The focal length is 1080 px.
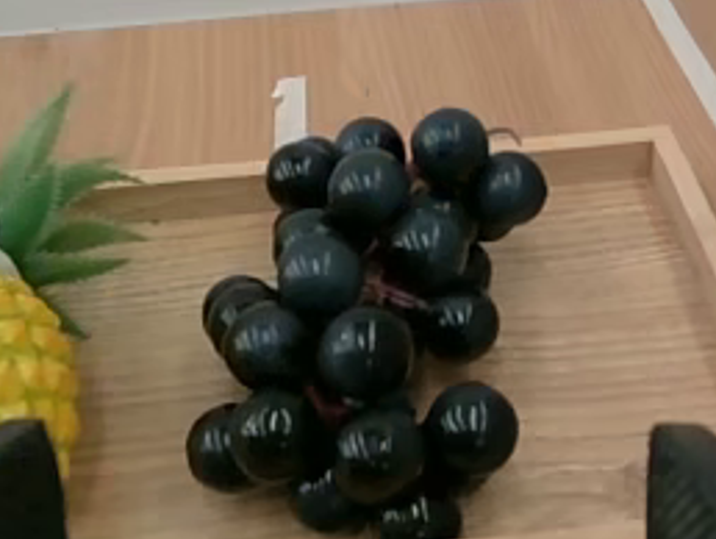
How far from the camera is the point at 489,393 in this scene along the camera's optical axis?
0.798ft

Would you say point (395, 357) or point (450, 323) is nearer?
point (395, 357)

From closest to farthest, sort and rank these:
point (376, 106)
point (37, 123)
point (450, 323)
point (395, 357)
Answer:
point (395, 357) < point (450, 323) < point (37, 123) < point (376, 106)

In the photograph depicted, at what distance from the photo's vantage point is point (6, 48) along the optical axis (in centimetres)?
48.0

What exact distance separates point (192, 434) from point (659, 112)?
23.0 centimetres

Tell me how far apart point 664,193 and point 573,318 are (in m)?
0.059

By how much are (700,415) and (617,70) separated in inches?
7.51

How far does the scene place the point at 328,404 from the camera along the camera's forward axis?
0.248 meters

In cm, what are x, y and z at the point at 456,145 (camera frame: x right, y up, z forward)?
(2.6, 3.3, 28.3)

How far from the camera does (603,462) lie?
26.9 cm

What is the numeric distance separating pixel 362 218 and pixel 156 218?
0.106m

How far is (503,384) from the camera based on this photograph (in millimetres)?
292

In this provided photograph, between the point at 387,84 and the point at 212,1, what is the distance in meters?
0.102

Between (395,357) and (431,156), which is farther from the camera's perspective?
(431,156)

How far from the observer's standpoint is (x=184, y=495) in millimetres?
277

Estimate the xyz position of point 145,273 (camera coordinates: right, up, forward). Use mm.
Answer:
(-65, -1, 342)

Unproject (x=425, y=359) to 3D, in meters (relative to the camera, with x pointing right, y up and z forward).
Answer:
(0.019, -0.024, 0.290)

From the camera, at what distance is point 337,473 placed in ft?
0.794

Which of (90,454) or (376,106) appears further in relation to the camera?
(376,106)

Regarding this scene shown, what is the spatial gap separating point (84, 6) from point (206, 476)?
0.291 metres

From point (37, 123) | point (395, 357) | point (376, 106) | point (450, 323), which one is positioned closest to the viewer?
point (395, 357)

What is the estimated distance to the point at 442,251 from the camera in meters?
0.273

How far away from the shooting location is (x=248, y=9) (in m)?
0.484
